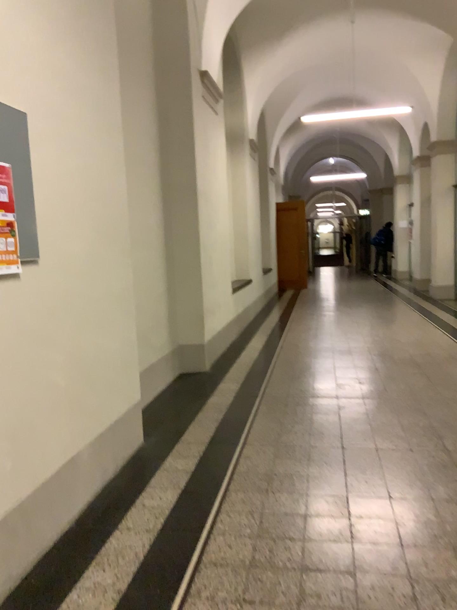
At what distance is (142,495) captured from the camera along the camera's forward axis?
2586 millimetres

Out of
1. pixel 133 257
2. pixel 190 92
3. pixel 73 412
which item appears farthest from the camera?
pixel 190 92

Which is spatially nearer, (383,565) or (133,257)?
(383,565)

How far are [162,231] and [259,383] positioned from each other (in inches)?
67.1

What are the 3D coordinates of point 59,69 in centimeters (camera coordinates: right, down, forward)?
(-76, -103, 228)

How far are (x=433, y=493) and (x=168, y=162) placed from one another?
361 cm

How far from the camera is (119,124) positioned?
2998 mm

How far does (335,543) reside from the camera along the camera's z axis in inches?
83.2

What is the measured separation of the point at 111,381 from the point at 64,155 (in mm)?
1227

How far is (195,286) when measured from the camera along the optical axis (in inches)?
195

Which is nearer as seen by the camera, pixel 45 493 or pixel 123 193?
pixel 45 493

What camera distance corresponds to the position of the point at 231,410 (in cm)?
387

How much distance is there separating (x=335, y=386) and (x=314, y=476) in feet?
5.53

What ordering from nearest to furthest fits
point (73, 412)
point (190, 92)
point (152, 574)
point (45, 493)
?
point (152, 574) → point (45, 493) → point (73, 412) → point (190, 92)

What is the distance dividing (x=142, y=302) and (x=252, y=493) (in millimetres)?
1686

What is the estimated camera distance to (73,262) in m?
2.40

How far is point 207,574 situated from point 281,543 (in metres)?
0.36

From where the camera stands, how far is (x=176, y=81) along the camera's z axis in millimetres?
4785

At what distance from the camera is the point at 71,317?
2.37 metres

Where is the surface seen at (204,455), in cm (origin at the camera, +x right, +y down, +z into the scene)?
(-14, 95, 306)

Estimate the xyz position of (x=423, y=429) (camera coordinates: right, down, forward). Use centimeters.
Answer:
(130, 87, 335)

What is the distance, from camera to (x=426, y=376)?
455 centimetres

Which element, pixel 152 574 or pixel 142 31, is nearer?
pixel 152 574
